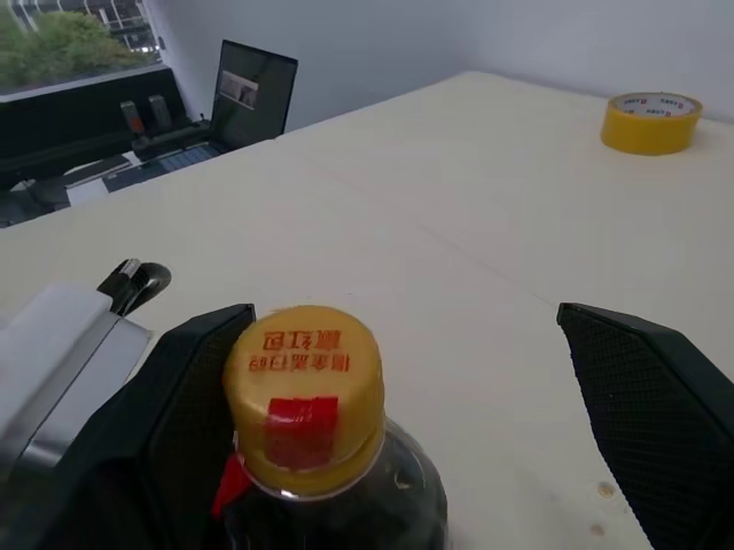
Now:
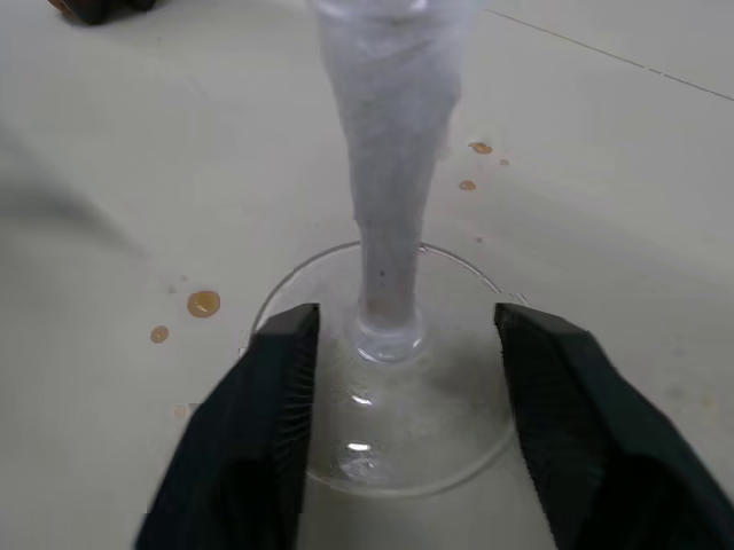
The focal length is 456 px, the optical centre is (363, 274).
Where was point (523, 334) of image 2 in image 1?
on the gripper
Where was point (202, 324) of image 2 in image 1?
out of view
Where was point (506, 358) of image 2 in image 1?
on the gripper
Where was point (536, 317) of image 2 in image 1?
on the gripper
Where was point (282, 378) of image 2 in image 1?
on the gripper
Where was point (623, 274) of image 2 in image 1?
out of view
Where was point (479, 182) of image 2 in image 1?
[606, 528]
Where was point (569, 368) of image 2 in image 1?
on the gripper
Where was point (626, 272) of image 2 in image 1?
out of view
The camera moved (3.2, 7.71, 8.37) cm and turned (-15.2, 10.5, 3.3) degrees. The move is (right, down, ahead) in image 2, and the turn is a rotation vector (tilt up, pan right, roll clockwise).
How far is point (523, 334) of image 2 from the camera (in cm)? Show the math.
Same point in image 1: it moves with the camera, so can't triangulate
Estimated depth ≈ 8.9 cm
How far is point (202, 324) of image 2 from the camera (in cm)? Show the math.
Same point in image 1: out of view, so can't triangulate
Estimated depth ≈ 11.9 cm
